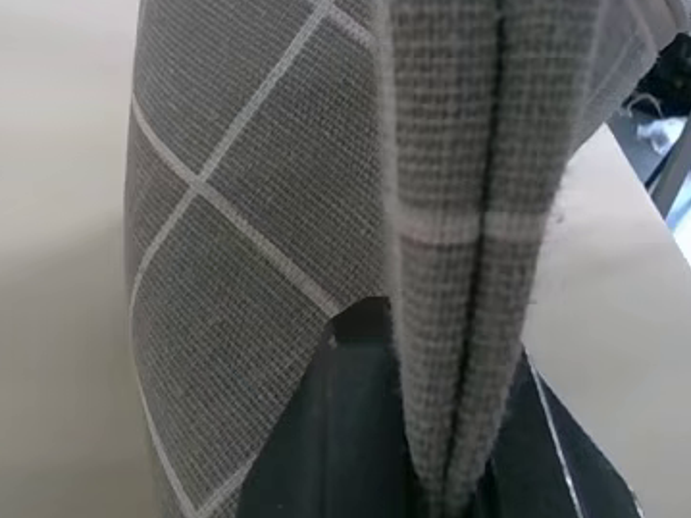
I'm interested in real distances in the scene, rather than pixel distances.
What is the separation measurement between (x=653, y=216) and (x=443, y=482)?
0.31 metres

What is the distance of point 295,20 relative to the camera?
0.362ft

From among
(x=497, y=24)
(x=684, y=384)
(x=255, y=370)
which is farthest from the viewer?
(x=684, y=384)

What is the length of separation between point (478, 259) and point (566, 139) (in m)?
0.01

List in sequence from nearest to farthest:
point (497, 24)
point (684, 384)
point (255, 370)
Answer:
1. point (497, 24)
2. point (255, 370)
3. point (684, 384)

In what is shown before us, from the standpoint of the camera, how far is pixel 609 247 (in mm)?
301

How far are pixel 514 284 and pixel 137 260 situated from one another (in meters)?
0.08

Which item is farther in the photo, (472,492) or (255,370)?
(255,370)

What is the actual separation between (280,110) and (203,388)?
4.1 centimetres

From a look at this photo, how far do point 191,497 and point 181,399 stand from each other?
0.01 metres

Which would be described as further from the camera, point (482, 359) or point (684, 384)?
point (684, 384)

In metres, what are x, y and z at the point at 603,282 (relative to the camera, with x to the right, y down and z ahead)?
(0.093, 0.009, 0.275)

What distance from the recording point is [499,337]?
0.06 metres

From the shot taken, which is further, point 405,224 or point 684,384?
point 684,384

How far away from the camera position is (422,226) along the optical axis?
2.38 inches

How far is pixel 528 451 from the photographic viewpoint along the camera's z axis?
0.200ft

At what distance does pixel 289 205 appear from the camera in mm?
108

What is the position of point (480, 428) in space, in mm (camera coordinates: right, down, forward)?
(11, 14, 62)

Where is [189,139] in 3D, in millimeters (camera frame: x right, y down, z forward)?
(-24, -19, 120)

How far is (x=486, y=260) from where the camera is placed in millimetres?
61

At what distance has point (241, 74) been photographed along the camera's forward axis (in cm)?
11.5

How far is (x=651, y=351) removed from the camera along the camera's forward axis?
9.52 inches
